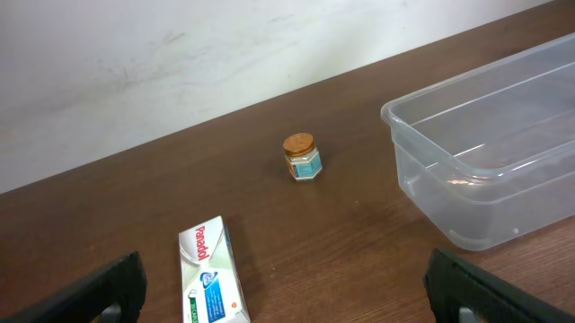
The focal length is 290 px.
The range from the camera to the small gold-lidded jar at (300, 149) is 360 mm.
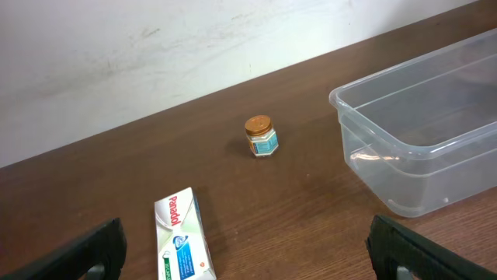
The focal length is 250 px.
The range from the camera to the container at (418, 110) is 329 mm.
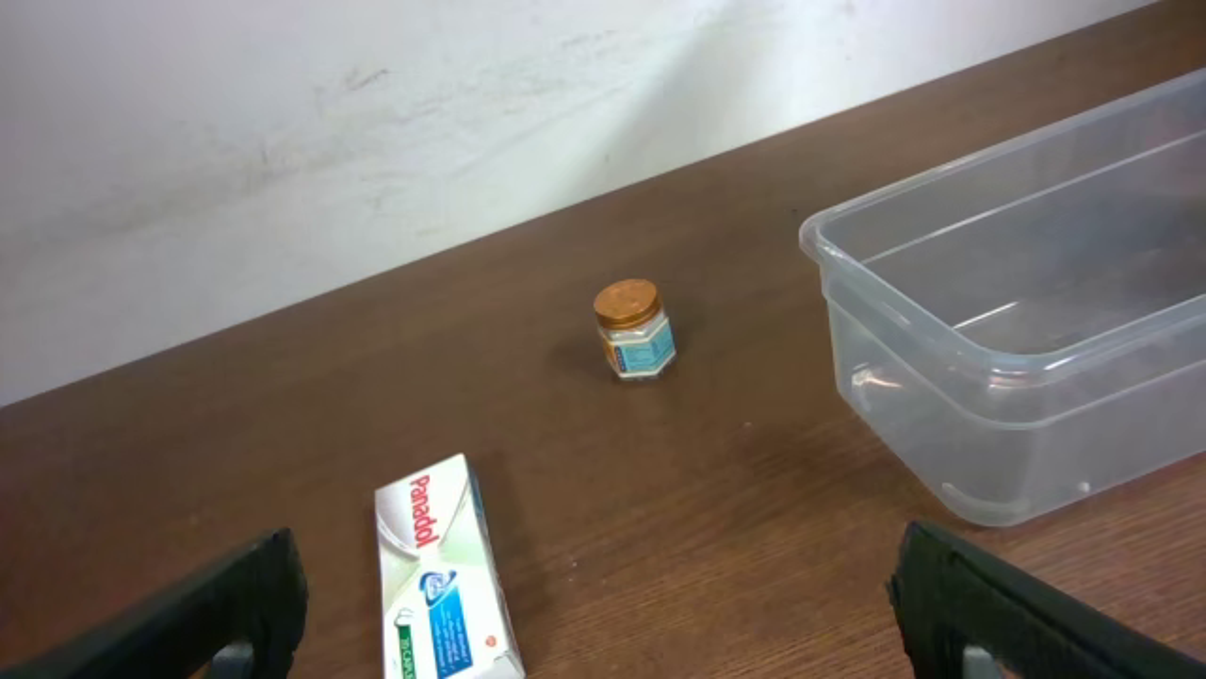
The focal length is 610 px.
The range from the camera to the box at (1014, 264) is 328 mm.
